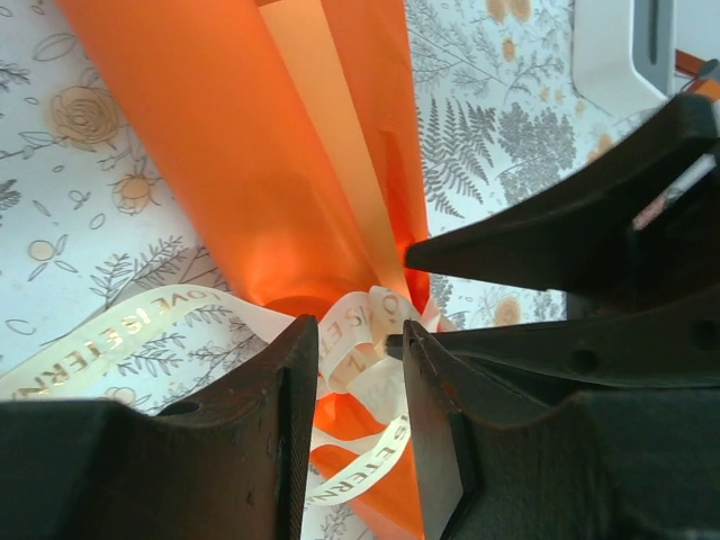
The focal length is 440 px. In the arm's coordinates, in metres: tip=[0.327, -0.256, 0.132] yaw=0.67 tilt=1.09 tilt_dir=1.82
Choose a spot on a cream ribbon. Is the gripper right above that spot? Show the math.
Cream ribbon: at (356, 368)
Spot straight below the gripper: (259, 319)
Offset right in the picture ≈ 0.030 m
Offset up in the picture ≈ -0.022 m
Picture right, in the arm's axes = (cos(yaw), sin(yaw)) = (cos(0.67), sin(0.67)) = (0.784, 0.621)
Picture up, in the arm's axes = (-sin(yaw), cos(yaw)) = (-0.621, 0.784)
Move = offset right * picture right + offset up * picture up = 0.030 * (0.784, 0.621) + (-0.022) * (-0.621, 0.784) = (0.037, 0.001) m
Goal = tip + move = (0.327, -0.256) + (0.037, 0.001) = (0.364, -0.255) m
Distance to move = sqrt(0.037^2 + 0.001^2) = 0.037 m
Lined up (within 0.02 m)? 0.037 >= 0.02, so no
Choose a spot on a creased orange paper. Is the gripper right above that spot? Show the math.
Creased orange paper: at (204, 84)
Spot straight below the gripper: (259, 319)
Offset right in the picture ≈ -0.039 m
Offset up in the picture ≈ 0.093 m
Picture right, in the arm's axes = (cos(yaw), sin(yaw)) = (cos(0.67), sin(0.67)) = (0.784, 0.621)
Picture up, in the arm's axes = (-sin(yaw), cos(yaw)) = (-0.621, 0.784)
Move = offset right * picture right + offset up * picture up = -0.039 * (0.784, 0.621) + 0.093 * (-0.621, 0.784) = (-0.088, 0.049) m
Goal = tip + move = (0.327, -0.256) + (-0.088, 0.049) = (0.239, -0.207) m
Distance to move = sqrt((-0.088)^2 + 0.049^2) = 0.101 m
Lined up (within 0.02 m)? 0.101 >= 0.02, so no
